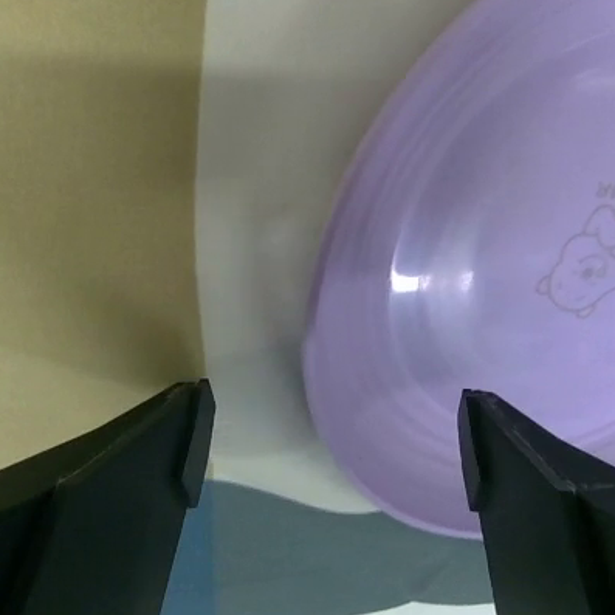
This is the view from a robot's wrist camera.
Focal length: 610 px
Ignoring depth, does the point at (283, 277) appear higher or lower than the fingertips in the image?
Higher
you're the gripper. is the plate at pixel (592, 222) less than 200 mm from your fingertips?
Yes
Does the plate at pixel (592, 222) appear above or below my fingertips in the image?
Above
